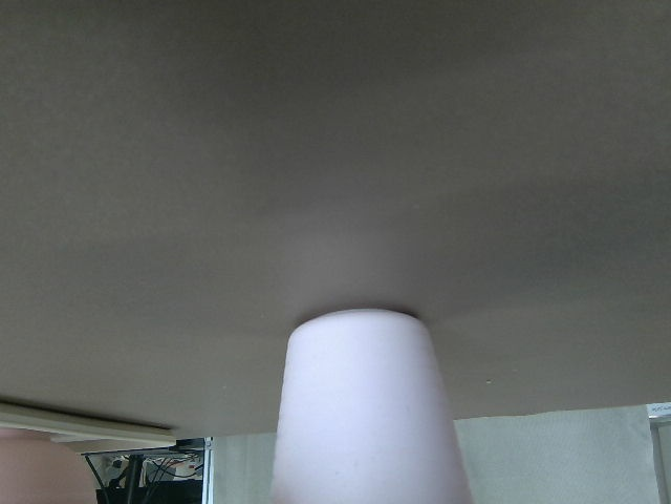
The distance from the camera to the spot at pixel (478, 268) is 15.5 centimeters.
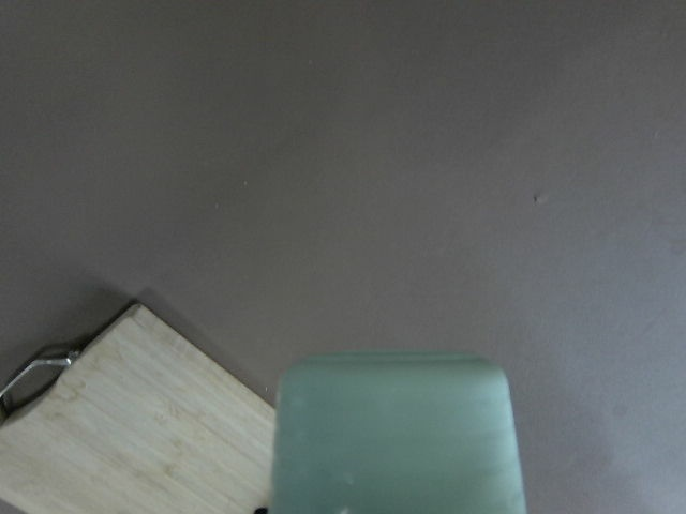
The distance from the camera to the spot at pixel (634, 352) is 34.7 centimeters.
